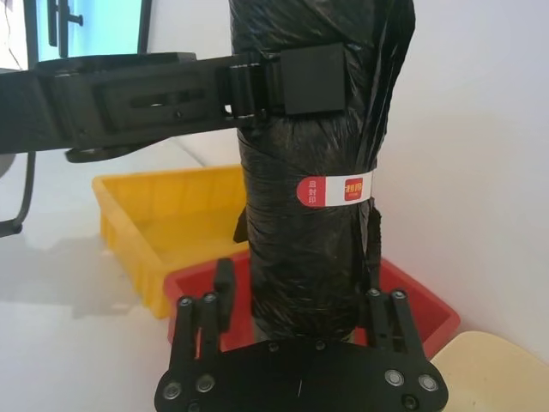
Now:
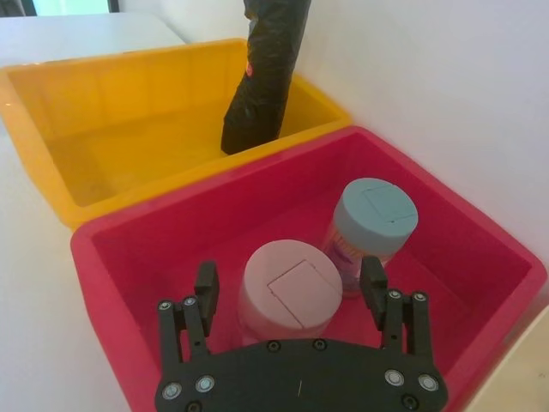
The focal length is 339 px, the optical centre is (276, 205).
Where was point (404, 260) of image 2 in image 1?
hidden
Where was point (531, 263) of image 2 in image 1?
[450, 313]
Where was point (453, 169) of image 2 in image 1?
[397, 255]
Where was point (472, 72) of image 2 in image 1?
[401, 195]
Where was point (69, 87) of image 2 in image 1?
[133, 189]
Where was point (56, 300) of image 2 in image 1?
[123, 336]
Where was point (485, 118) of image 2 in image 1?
[411, 222]
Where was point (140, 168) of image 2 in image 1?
[175, 249]
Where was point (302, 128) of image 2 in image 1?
hidden
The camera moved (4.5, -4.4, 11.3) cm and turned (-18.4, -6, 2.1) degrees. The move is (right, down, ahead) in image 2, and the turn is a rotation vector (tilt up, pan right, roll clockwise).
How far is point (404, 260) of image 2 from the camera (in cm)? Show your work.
Same point in image 1: hidden, so can't triangulate
Depth ≈ 27.8 cm
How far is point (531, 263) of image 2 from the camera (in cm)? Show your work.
Same point in image 1: (450, 313)
Lens distortion: small
Corrected for the turn = (450, 313) rotated by (18.4, 6, -2.1) degrees = (490, 197)
Shift in y = 197 - 263 = -66 px
Pixels from centre = 197 - 205 = -8 px
Depth = (focal length · move down - pixels from centre · move ahead) / shift = (339 · (-4.4) - (-8) · 11.3) / (-66) = (-1491.6 - (-90.4)) / (-66) = -1401.2 / (-66) = 21.2 cm
